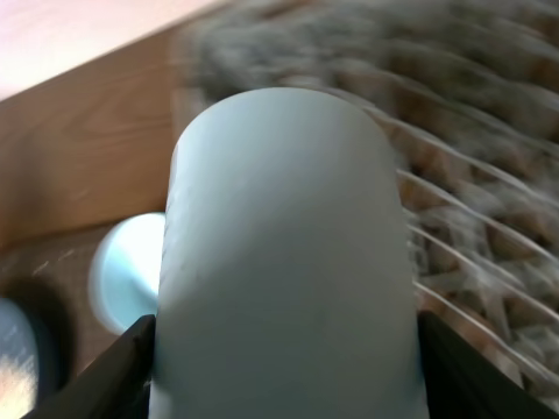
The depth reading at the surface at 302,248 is 0.079 m.
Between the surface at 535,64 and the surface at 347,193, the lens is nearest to the surface at 347,193.
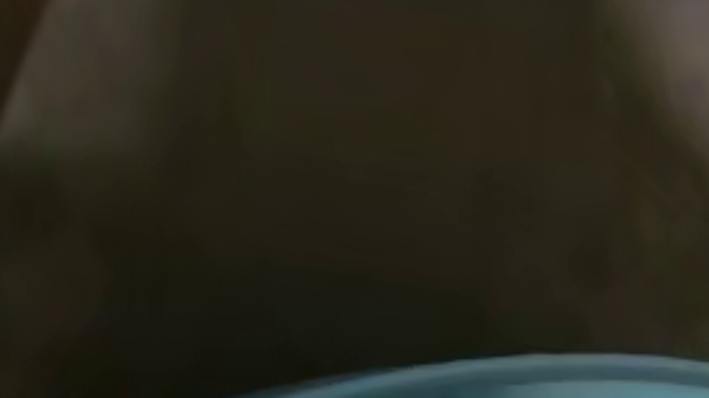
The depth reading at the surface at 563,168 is 0.127 m.
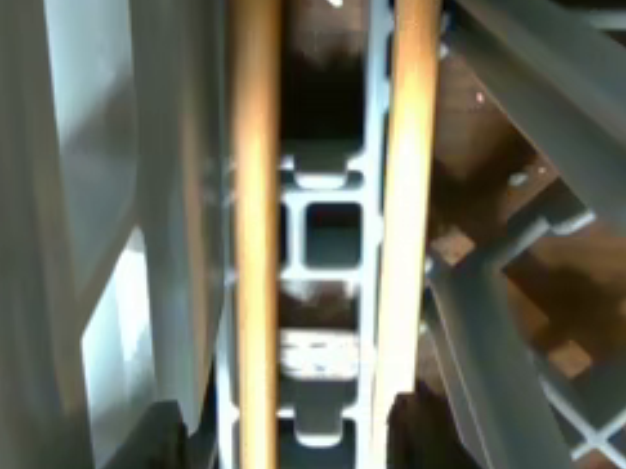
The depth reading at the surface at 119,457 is 0.083 m.
